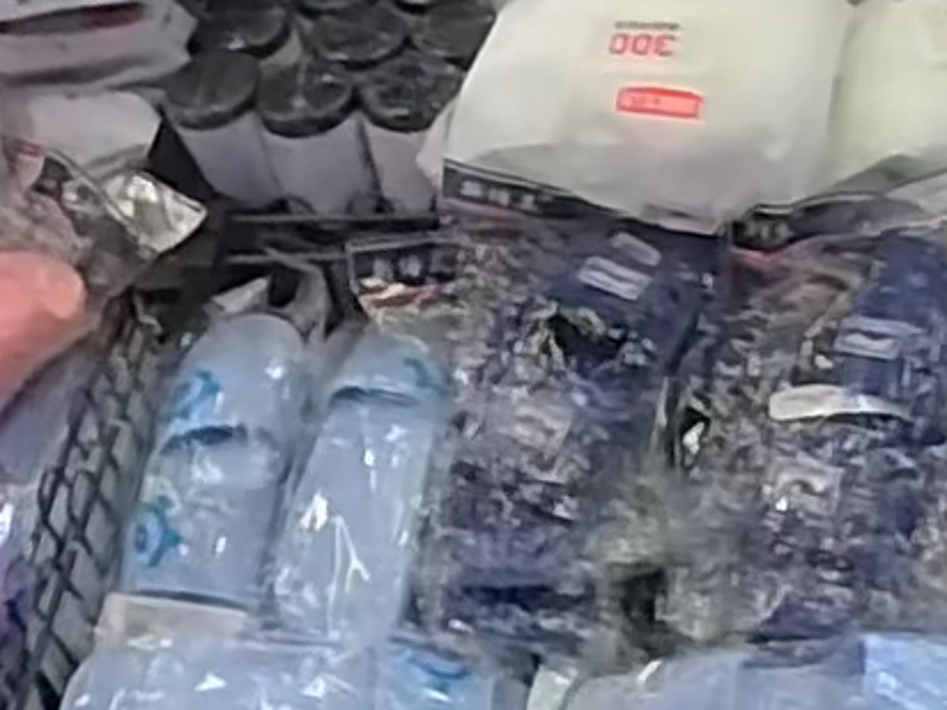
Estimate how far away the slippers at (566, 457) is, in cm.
94.3
